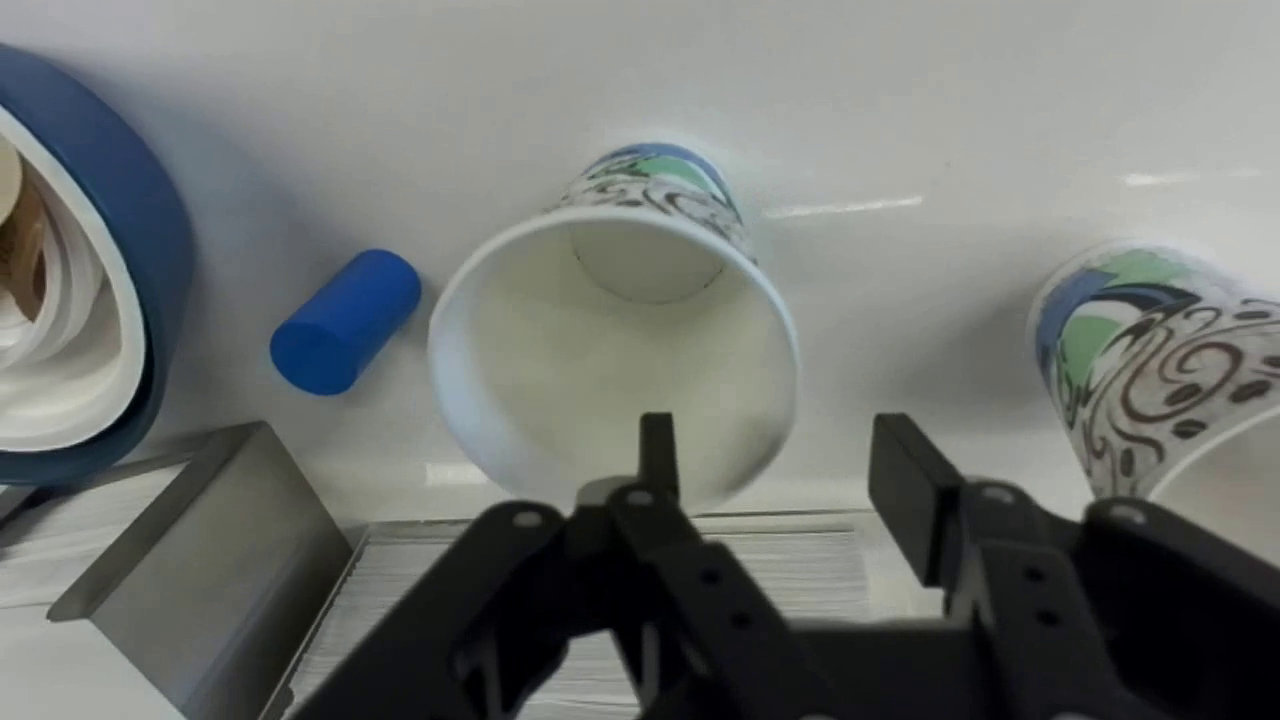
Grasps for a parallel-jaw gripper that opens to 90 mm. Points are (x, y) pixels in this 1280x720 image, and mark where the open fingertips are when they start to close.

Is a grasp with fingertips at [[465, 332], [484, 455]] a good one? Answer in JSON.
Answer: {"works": false, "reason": "misses"}

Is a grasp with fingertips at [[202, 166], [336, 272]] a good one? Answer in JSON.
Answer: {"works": false, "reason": "finger_hits_object"}

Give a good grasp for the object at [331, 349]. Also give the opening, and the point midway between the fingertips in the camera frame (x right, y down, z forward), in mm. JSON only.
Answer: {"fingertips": [[291, 268], [409, 363]], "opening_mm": 51, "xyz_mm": [-104, -17, 261]}

